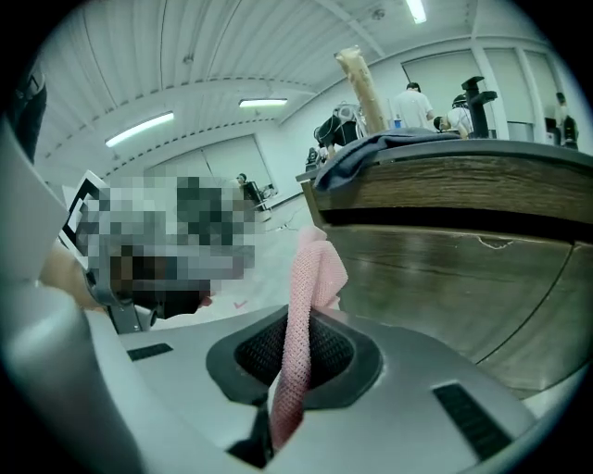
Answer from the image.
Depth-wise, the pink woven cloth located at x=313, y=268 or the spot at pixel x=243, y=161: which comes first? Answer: the pink woven cloth located at x=313, y=268
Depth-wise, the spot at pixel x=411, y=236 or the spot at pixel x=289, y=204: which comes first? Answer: the spot at pixel x=411, y=236
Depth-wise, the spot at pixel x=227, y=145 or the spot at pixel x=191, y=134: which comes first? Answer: the spot at pixel x=191, y=134
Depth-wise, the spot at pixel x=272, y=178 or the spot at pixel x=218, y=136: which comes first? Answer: the spot at pixel x=218, y=136
